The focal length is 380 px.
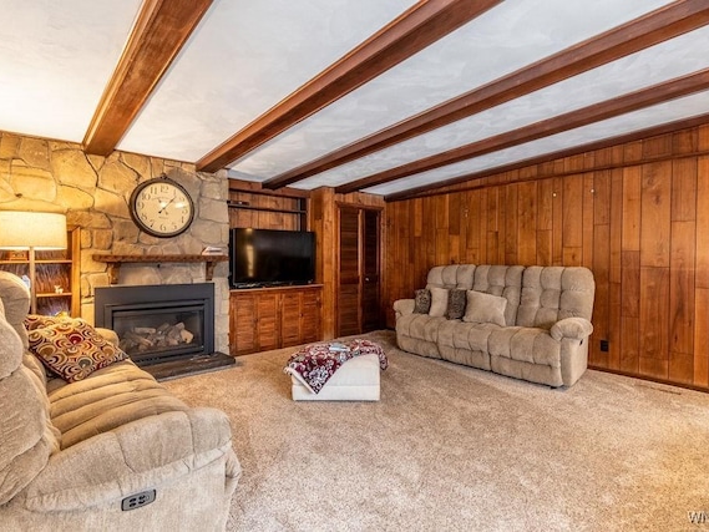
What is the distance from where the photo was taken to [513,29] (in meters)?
1.91

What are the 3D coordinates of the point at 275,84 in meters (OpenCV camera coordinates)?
(-0.50, -1.17, 2.47)

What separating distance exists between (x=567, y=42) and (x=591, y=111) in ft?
3.65

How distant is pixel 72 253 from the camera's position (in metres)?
3.69

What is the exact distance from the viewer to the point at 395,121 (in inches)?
124

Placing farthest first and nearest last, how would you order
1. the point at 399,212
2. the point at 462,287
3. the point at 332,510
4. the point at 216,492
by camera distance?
the point at 399,212 > the point at 462,287 > the point at 332,510 > the point at 216,492

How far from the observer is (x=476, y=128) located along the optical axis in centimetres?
335

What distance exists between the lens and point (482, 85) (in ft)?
8.29

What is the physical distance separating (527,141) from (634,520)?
2932 millimetres

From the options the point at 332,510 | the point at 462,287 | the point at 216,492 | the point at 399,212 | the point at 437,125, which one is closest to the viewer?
the point at 216,492

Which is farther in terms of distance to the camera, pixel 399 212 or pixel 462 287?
pixel 399 212

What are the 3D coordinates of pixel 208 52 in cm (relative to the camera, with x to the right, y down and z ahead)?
(-80, -117, 211)

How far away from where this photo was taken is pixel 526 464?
2168 mm

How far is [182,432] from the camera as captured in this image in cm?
136

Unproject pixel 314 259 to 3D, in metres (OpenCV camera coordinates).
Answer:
(-0.58, -0.09, 5.57)

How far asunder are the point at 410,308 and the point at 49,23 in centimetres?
399

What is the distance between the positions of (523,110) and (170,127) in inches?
113

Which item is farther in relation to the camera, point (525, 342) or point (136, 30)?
point (525, 342)

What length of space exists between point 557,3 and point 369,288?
15.8 feet

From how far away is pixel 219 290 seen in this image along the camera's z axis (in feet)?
14.9

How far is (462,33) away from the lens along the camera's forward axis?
6.34ft

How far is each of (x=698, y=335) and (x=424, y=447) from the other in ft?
9.44

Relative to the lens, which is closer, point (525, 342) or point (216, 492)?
point (216, 492)
